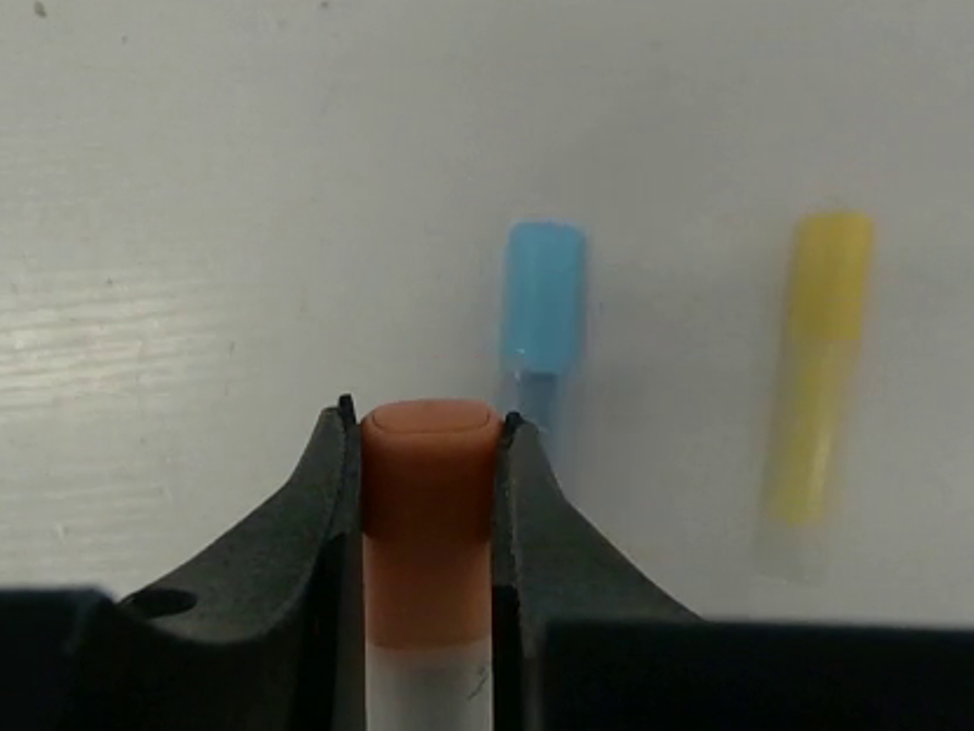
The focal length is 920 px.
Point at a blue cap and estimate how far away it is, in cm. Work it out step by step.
Position in the image: (546, 251)
Edges: (541, 371), (546, 223)
Apparent size = √((546 − 541)² + (371 − 223)²) = 148 px
Actual size ≈ 4.4 cm
Distance from the camera = focal length × actual size / apparent size = 920 × 4.4 / 148 = 27.4 cm
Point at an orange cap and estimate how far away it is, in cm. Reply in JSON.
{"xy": [427, 448], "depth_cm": 13.5}
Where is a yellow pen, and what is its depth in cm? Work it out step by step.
Position in the image: (827, 263)
Edges: (793, 577), (836, 214)
Apparent size = √((836 − 793)² + (577 − 214)²) = 366 px
Actual size ≈ 11.9 cm
Distance from the camera = focal length × actual size / apparent size = 920 × 11.9 / 366 = 29.9 cm
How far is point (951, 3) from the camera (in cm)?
31.3
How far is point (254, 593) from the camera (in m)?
0.078
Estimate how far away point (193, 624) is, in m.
0.067
